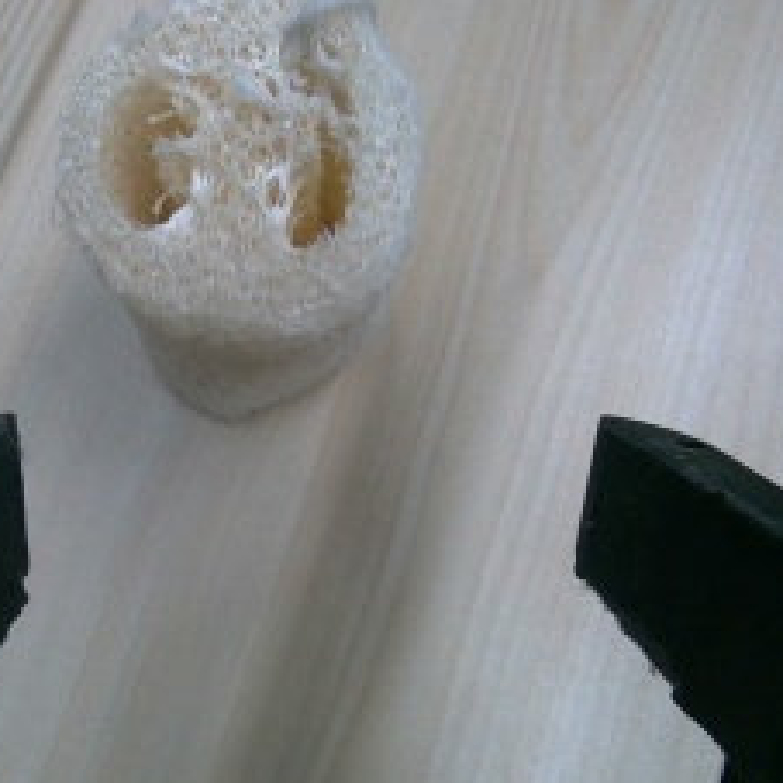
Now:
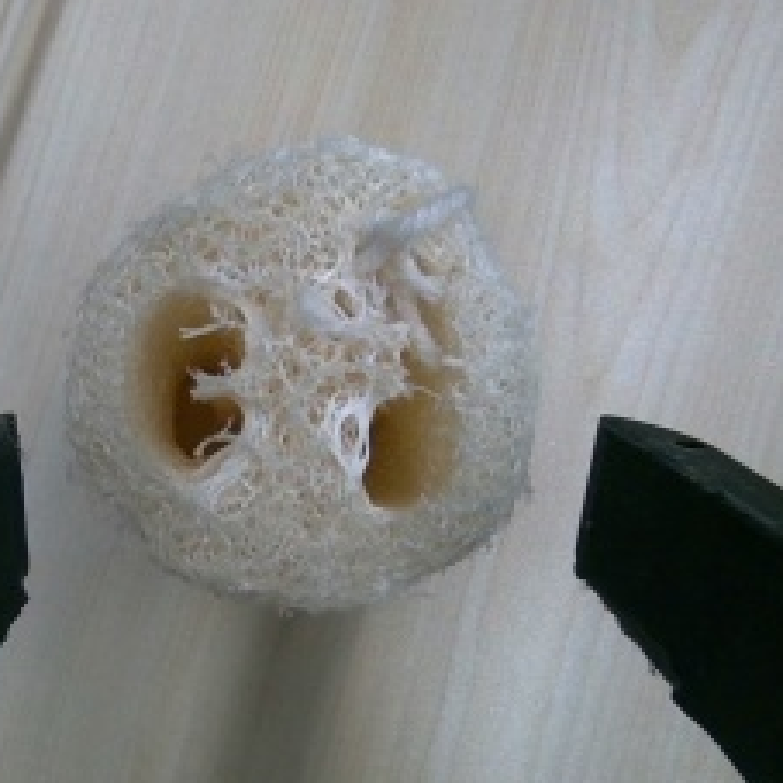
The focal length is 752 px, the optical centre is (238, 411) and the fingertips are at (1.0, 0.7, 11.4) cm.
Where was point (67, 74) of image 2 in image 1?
[98, 22]
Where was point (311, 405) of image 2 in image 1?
[242, 163]
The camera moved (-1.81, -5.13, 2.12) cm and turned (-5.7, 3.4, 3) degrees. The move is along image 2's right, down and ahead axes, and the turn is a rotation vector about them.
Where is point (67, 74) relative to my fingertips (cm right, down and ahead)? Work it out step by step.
In image 1: (98, 22)
Lens distortion: small
Without the rotation = (98, 22) rotated by (5.7, -3.4, -3) degrees = (18, -75)
Shift in y = -75 - 74 = -149 px
Pixels from centre = -75 - 411 = -486 px
Depth = (focal length * move down - pixels from centre * move ahead) / shift = (752 * (-5.13) - (-486) * 2.12) / (-149) = (-3857.76 - (-1030.32)) / (-149) = -2827.44 / (-149) = 19.0 cm
Right of the camera = (x - centre x) * depth / focal length = (67 - 238) * 19.0 / 752 = -4.3 cm
Down from the camera = (y - centre y) * depth / focal length = (74 - 411) * 19.0 / 752 = -8.5 cm
Offset = (right, down, depth) - fingertips = (-4.3, -8.5, 19.0) - (1.0, 0.7, 11.4) = (-5.3, -9.2, 7.6) cm
If I closed now, would that point be between the fingertips? no
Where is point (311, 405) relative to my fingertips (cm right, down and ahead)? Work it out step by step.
In image 1: (242, 163)
Lens distortion: small
Without the rotation = (242, 163) rotated by (5.7, -3.4, -3) degrees = (181, 78)
Shift in y = 78 - 405 = -327 px
Pixels from centre = 78 - 411 = -333 px
Depth = (focal length * move down - pixels from centre * move ahead) / shift = (752 * (-5.13) - (-333) * 2.12) / (-327) = (-3857.76 - (-705.96)) / (-327) = -3151.8 / (-327) = 9.6 cm
Right of the camera = (x - centre x) * depth / focal length = (311 - 238) * 9.6 / 752 = 0.9 cm
Down from the camera = (y - centre y) * depth / focal length = (405 - 411) * 9.6 / 752 = -0.1 cm
Offset = (right, down, depth) - fingertips = (0.9, -0.1, 9.6) - (1.0, 0.7, 11.4) = (-0.1, -0.8, -1.8) cm
If I closed now, would that point be between the fingertips? maybe
